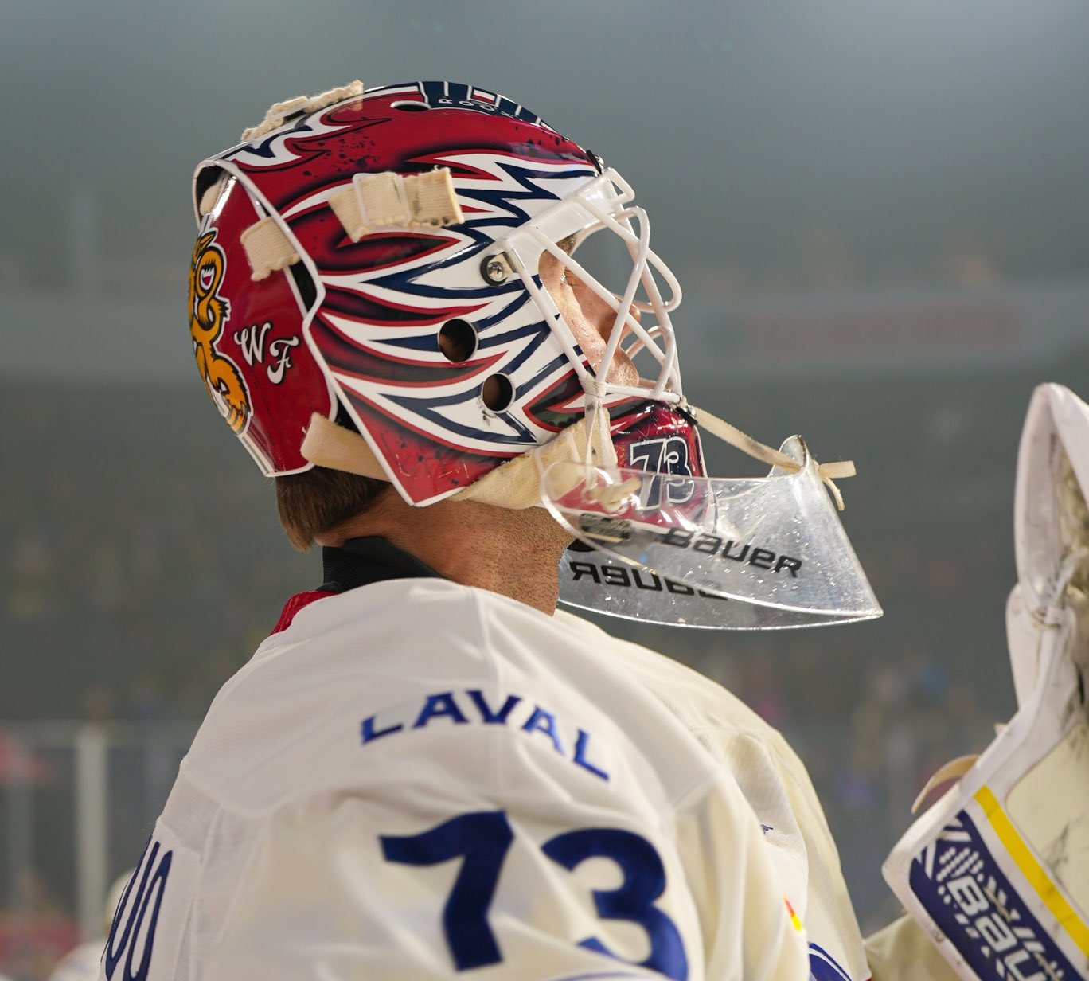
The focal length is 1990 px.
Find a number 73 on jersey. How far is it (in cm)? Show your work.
Location: (562, 850)
Edge pixels: (384, 855), (671, 920)
Size in pixels = sqrt((671 - 384)^2 + (920 - 855)^2) = 294 px
Real size: about 14.7 cm
Depth = focal length * real size / size in pixels = 1990 * 14.7 / 294 = 99.5 cm
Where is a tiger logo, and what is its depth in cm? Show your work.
Location: (212, 331)
Edge pixels: (198, 240), (236, 431)
Size in pixels = sqrt((236 - 198)^2 + (431 - 240)^2) = 195 px
Real size: about 13.0 cm
Depth = focal length * real size / size in pixels = 1990 * 13.0 / 195 = 132.7 cm
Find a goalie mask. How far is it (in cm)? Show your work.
Location: (478, 338)
Edge pixels: (212, 158), (870, 615)
Size in pixels = sqrt((870 - 212)^2 + (615 - 158)^2) = 801 px
Real size: about 52.0 cm
Depth = focal length * real size / size in pixels = 1990 * 52.0 / 801 = 129.2 cm
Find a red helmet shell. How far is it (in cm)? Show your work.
Location: (387, 291)
Edge pixels: (361, 95), (422, 500)
Size in pixels = sqrt((422 - 361)^2 + (500 - 95)^2) = 410 px
Real size: about 26.4 cm
Depth = focal length * real size / size in pixels = 1990 * 26.4 / 410 = 128.1 cm
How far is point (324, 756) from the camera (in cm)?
103.2
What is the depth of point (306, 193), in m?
1.276
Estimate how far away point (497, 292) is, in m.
1.284
